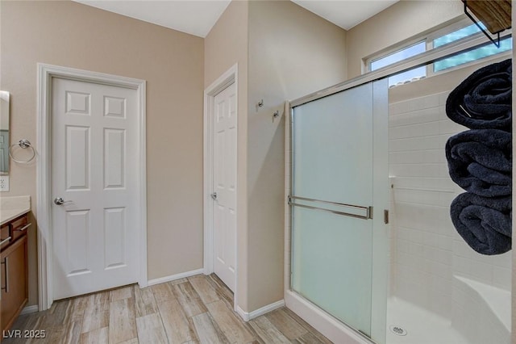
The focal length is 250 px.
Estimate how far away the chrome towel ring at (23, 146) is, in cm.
197.9
